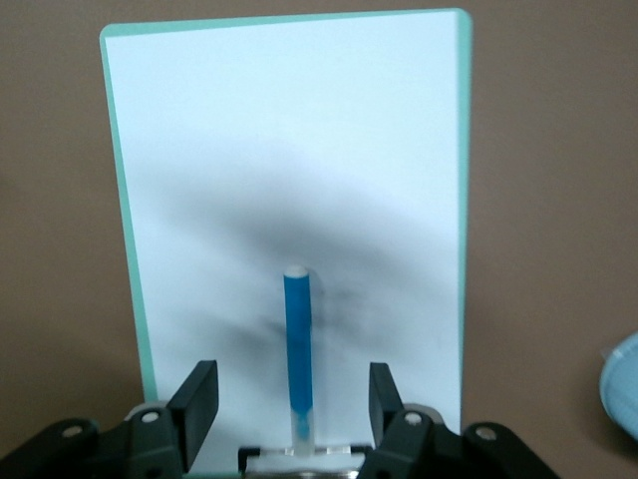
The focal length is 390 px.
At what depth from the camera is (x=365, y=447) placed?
0.890ft

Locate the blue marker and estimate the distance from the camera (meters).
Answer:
(297, 347), 0.249 meters

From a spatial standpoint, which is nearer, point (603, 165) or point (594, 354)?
point (603, 165)

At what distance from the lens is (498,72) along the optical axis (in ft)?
0.767

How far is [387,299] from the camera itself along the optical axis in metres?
0.256

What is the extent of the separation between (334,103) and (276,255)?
10.3 centimetres

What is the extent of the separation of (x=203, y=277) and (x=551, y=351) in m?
0.242

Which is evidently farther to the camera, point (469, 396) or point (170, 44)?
point (469, 396)

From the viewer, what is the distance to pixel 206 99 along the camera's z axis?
0.780 feet

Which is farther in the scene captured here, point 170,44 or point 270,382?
point 270,382

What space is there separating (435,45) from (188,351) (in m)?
0.253

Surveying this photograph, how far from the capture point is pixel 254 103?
238mm

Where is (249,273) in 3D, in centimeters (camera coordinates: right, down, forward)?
(-4.7, 2.2, 25.5)

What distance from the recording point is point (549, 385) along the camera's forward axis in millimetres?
267

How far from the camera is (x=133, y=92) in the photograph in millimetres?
238

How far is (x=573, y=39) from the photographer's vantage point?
0.755 feet

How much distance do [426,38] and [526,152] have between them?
0.094 meters

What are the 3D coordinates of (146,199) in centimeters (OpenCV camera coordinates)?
(-11.3, -2.7, 24.8)
